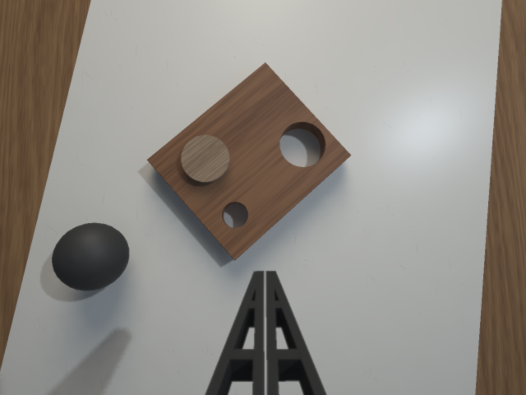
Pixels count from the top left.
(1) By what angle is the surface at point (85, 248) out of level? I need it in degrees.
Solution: About 23 deg
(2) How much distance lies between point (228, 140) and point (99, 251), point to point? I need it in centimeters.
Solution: About 14.3 cm
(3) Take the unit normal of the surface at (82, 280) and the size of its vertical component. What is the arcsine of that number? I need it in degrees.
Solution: About 52 deg
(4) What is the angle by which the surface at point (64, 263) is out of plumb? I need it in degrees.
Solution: About 74 deg
